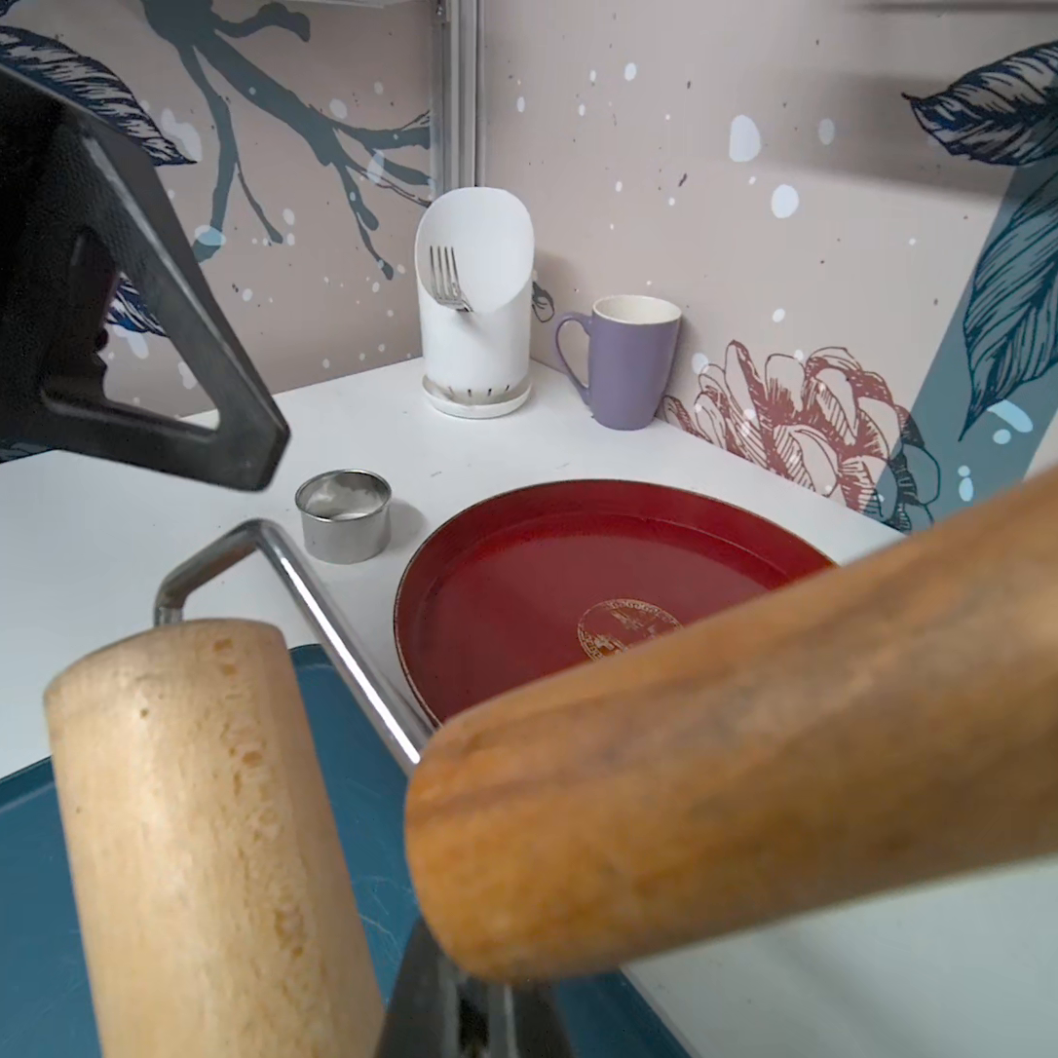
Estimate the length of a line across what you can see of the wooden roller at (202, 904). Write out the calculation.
True size ≈ 3.9 cm
Opposite edges: (82, 926), (348, 879)
Size in the image = √((348 - 82)² + (926 - 879)²) = 270 px
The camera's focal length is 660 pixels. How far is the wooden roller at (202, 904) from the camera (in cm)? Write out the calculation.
Distance from the camera = focal length · true size / size in the image = 660 · 3.9 / 270 = 9.5 cm
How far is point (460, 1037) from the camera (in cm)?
7.3
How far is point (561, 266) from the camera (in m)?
0.738
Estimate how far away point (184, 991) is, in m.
0.089
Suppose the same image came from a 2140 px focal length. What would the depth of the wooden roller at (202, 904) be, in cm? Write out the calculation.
Distance from the camera = focal length · true size / size in the image = 2140 · 3.9 / 270 = 30.9 cm
